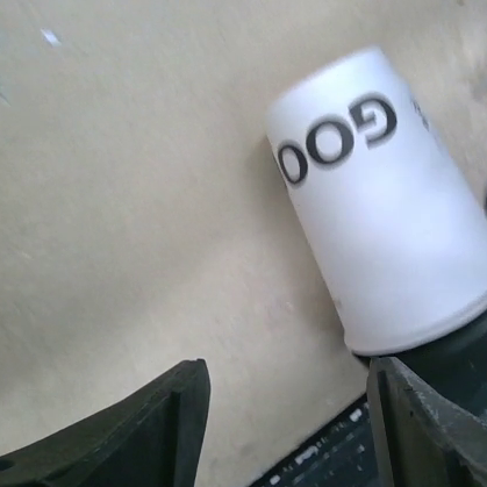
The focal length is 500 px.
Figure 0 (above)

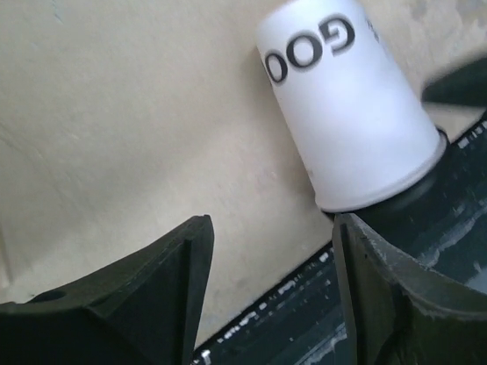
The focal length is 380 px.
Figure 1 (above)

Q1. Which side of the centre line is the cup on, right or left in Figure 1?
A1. Right.

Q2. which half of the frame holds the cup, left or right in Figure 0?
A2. Right.

